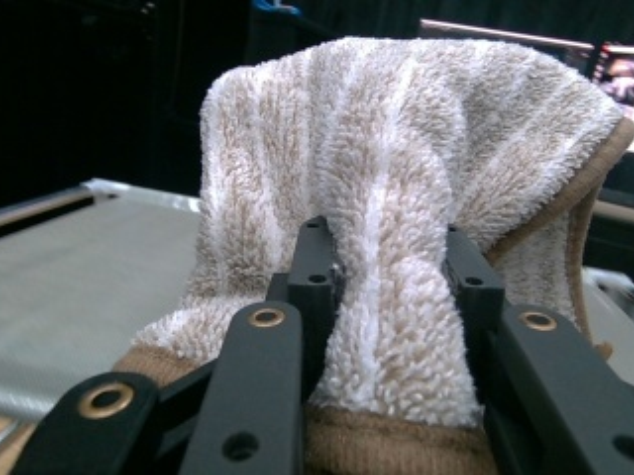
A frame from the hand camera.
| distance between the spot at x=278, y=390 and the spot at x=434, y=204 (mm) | 50 |
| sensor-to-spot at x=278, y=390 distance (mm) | 56 |
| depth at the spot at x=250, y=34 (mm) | 1465 |
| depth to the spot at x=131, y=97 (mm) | 1467 |
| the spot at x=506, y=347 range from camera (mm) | 67 |
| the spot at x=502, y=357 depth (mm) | 69 |
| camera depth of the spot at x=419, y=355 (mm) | 72 |
